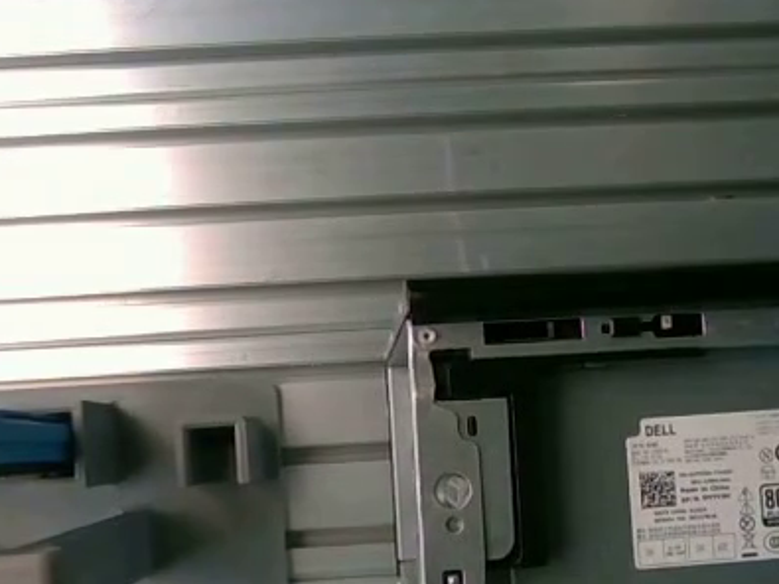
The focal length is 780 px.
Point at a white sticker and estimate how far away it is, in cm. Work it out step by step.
Location: (756, 484)
Endpoints: (756, 410), (767, 558)
Size in the image = √((767 − 756)² + (558 − 410)²) = 148 px
Physical size ≈ 4.2 cm
Depth = focal length × physical size / size in the image = 780 × 4.2 / 148 = 22.1 cm
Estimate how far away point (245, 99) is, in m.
0.381
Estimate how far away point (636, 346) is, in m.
0.212
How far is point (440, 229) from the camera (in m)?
0.381
